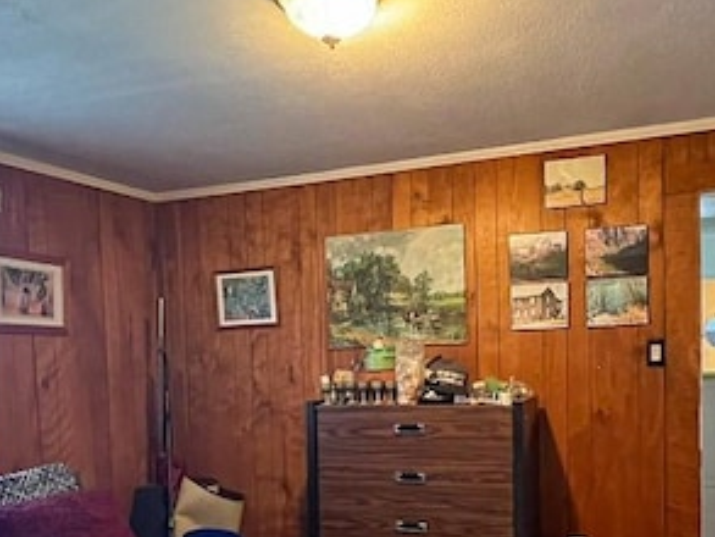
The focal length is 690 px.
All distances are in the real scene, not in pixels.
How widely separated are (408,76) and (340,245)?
4.21ft

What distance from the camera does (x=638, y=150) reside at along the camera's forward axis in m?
3.05

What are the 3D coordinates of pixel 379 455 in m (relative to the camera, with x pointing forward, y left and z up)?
(2.90, -0.10, -0.82)

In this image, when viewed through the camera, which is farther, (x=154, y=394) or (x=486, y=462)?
(x=154, y=394)

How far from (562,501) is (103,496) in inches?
77.8

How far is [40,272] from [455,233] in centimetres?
194

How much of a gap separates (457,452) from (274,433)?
49.7 inches

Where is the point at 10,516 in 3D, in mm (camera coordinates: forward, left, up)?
(2272, 1153, -837)

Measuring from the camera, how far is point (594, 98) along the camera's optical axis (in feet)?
8.76

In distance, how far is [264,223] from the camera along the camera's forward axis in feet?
12.5

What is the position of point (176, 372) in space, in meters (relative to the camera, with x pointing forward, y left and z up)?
(3.95, 1.02, -0.61)

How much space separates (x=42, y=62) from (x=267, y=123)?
0.84 metres

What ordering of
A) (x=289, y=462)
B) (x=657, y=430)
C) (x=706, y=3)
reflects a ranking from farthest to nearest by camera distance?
1. (x=289, y=462)
2. (x=657, y=430)
3. (x=706, y=3)

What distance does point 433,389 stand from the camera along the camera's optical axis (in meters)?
2.97

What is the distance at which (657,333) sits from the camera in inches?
115

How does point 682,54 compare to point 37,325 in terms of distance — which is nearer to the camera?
point 682,54

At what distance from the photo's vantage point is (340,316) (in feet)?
11.7

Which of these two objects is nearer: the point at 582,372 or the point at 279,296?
the point at 582,372

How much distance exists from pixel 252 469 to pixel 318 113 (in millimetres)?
1952

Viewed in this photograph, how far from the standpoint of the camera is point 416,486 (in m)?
2.81

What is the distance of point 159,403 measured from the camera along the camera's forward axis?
390 centimetres

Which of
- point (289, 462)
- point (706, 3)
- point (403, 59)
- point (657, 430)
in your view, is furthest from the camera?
point (289, 462)

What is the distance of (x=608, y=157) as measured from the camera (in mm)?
3100
